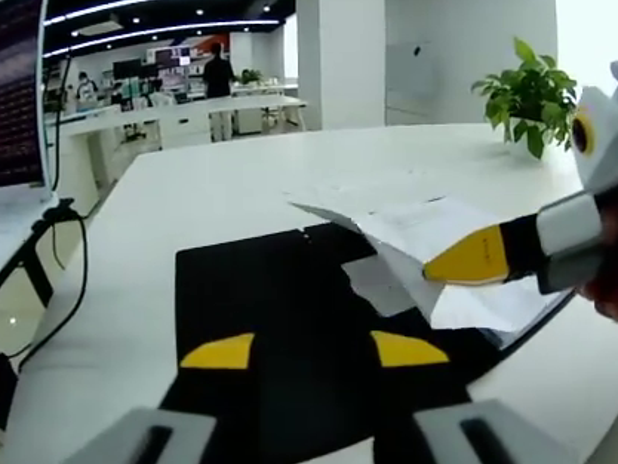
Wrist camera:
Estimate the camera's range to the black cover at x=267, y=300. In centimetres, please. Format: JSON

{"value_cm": 32.9}

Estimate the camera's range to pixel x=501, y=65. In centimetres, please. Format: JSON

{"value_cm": 210.4}

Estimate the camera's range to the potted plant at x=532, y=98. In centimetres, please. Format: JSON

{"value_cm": 68.7}

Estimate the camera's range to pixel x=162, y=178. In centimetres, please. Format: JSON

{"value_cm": 70.5}

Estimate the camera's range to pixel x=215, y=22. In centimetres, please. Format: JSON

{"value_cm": 519.6}

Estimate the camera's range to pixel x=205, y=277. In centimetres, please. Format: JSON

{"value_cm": 36.3}

